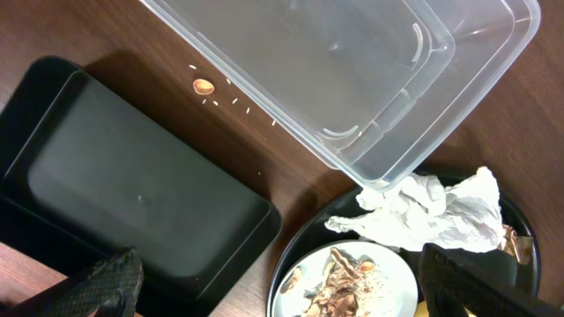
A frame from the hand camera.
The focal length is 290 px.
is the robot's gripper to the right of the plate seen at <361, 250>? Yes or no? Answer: No
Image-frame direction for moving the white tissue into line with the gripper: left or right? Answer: left
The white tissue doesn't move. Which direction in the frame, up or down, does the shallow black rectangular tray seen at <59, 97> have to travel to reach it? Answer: down
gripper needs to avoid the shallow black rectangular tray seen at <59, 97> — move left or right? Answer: right
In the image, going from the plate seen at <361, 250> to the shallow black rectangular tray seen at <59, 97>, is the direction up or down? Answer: up
